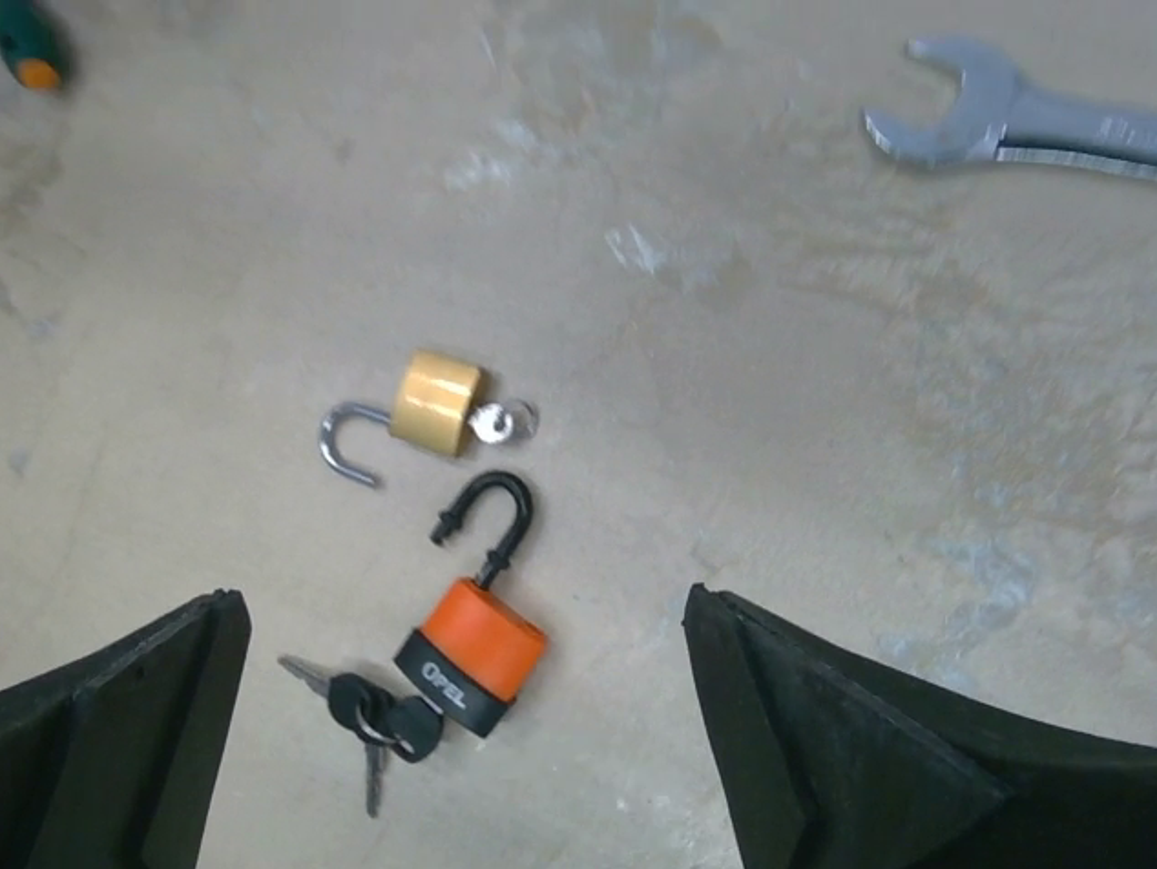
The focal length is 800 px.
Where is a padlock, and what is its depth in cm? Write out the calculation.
Position in the image: (471, 652)
Edge pixels: (451, 718), (521, 480)
Apparent size = sqrt((521 - 451)^2 + (718 - 480)^2) = 248 px
True size: about 9.1 cm
Depth = focal length * true size / apparent size = 800 * 9.1 / 248 = 29.4 cm
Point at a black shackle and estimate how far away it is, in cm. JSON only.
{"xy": [499, 479], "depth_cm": 30.5}
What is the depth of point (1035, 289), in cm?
25.1
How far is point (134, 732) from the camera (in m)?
0.098
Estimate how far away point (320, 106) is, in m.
0.353
